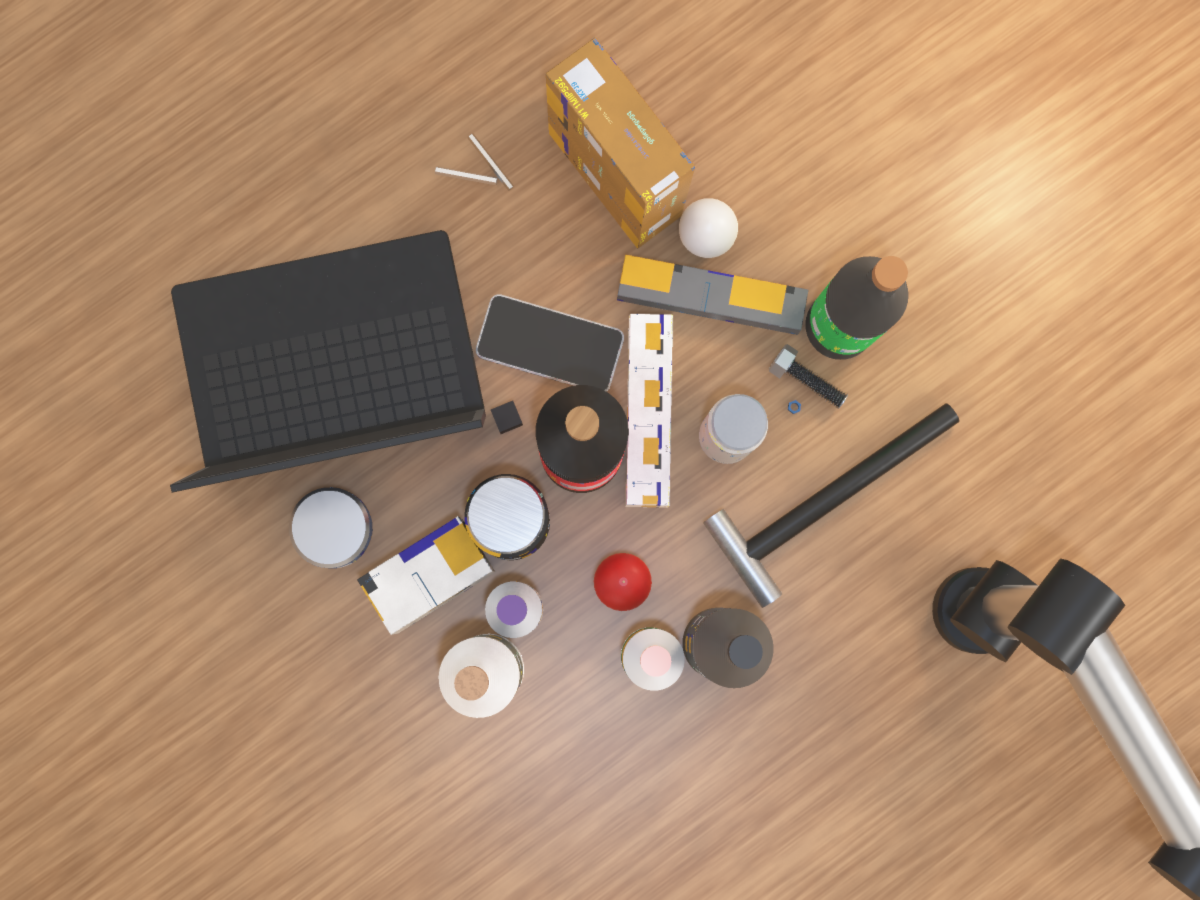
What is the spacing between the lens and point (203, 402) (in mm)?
1822

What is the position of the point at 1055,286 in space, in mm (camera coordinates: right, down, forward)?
(496, -178, 1858)

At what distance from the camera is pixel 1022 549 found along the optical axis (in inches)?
72.16

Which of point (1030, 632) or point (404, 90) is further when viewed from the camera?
point (404, 90)

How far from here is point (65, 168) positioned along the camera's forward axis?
1.854 meters

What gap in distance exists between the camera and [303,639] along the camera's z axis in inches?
71.41

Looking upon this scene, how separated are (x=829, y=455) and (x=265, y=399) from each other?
608mm

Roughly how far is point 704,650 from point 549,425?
0.853 feet

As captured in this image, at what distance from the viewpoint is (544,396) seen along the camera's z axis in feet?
6.037

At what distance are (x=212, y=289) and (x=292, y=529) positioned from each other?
10.86 inches

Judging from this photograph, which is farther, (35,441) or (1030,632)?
(35,441)

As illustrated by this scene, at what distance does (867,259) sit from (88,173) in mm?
847

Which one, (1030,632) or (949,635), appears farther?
(949,635)

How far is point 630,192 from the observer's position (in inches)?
65.83

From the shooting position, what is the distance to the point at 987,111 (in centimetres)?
187.4

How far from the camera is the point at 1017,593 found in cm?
158.6

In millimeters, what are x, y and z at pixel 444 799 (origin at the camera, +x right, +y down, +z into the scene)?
(-164, 369, 1801)

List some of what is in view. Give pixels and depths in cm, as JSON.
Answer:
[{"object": "bolt", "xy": [805, 376], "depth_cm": 182.3}, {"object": "bottle", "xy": [514, 609], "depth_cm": 167.8}]
